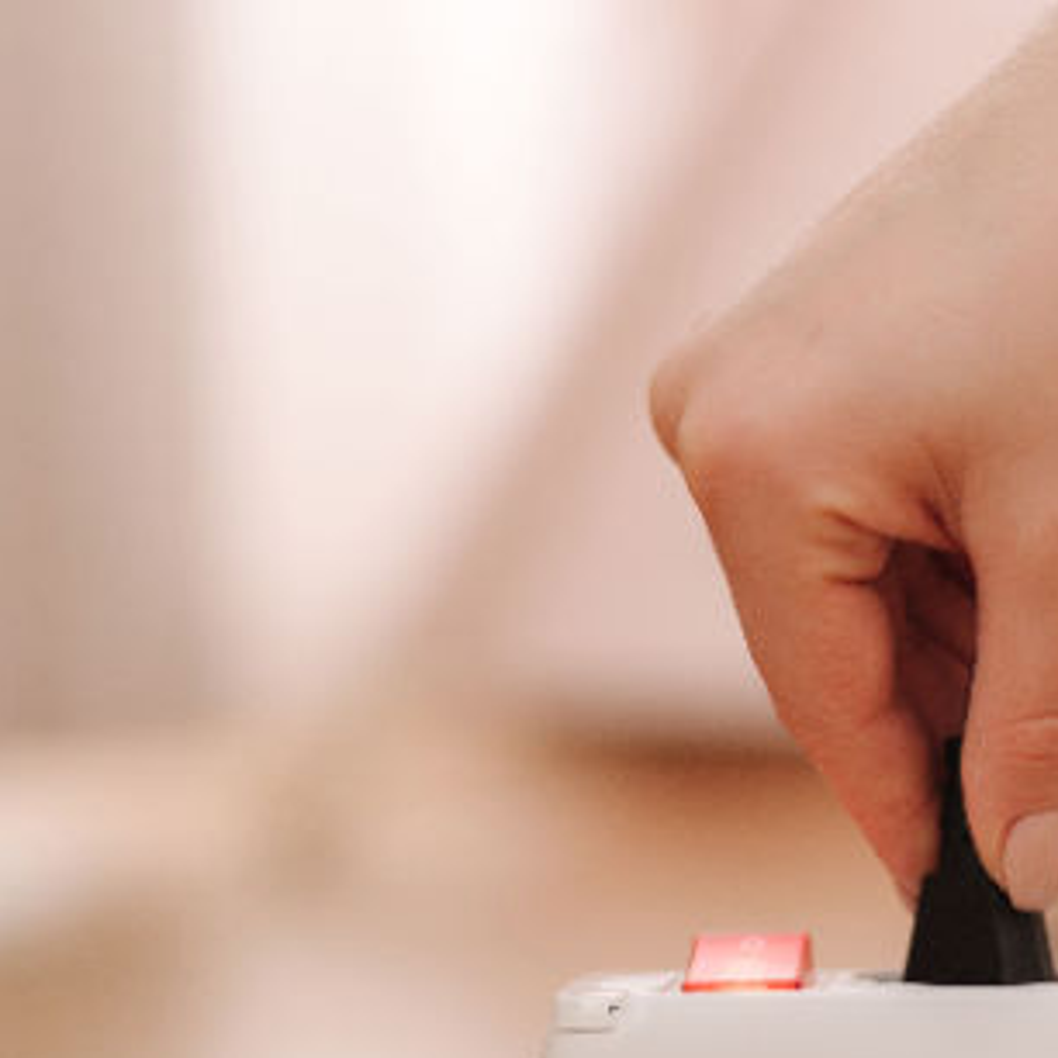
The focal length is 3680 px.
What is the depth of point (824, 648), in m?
0.65
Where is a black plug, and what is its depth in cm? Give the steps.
Position in the image: (969, 911)
Edges: (949, 741), (987, 983)
Size in pixels = √((987 - 949)² + (983 - 741)²) = 245 px
True size ≈ 4.4 cm
Distance from the camera = focal length × true size / size in pixels = 3680 × 4.4 / 245 = 66.1 cm
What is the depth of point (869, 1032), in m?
0.65
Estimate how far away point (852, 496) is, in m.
0.62
